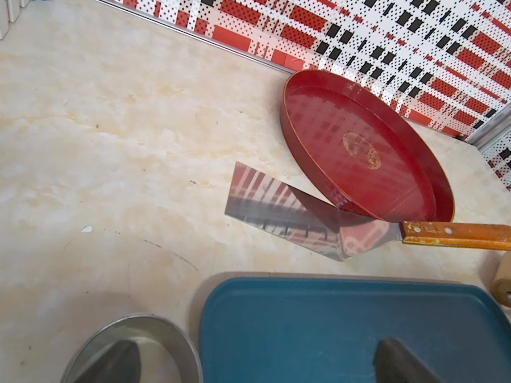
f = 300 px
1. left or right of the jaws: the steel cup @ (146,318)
left
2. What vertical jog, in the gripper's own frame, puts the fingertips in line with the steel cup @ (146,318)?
down: 5.2 cm
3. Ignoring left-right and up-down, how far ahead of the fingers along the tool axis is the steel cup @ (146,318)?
approx. 5.9 cm
